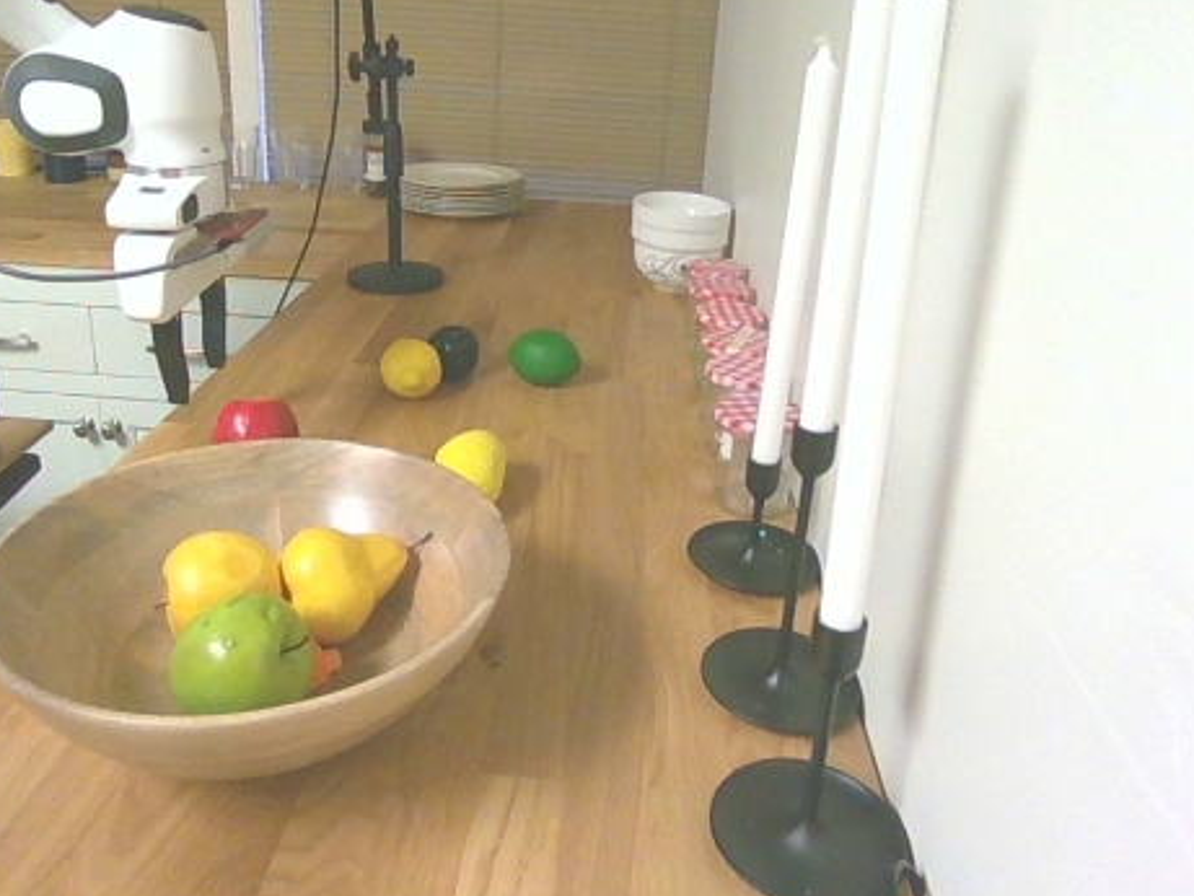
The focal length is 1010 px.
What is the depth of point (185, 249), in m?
0.907
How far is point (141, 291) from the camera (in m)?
0.852
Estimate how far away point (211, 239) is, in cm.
96.5
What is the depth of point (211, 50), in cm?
87.7
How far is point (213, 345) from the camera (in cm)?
101.8
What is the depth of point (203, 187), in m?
0.886
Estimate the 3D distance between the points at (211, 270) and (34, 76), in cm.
22.5
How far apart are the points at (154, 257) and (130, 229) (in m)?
0.031
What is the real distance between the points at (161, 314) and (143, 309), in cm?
1.5
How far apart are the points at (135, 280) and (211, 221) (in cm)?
10.4
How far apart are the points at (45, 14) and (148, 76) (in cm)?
18.0
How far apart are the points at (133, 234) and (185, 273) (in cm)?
6.4
